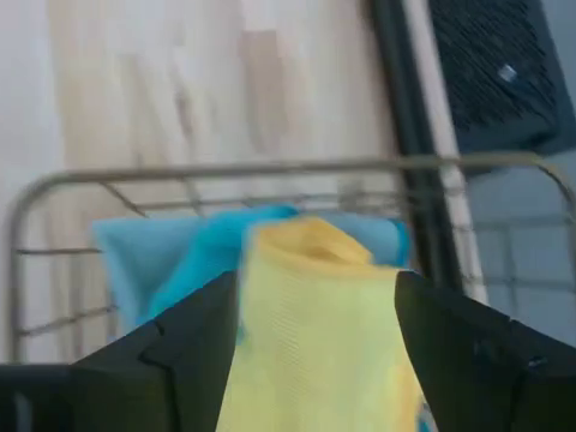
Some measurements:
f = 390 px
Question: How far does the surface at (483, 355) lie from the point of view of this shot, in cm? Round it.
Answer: 7cm

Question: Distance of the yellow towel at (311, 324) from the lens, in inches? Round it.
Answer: 6in

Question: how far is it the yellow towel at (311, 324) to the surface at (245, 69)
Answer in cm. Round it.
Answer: 20cm

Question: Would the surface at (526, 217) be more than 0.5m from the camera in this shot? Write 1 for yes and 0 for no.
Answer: 1

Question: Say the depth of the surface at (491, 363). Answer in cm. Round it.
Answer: 7cm

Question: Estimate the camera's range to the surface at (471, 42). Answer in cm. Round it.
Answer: 60cm

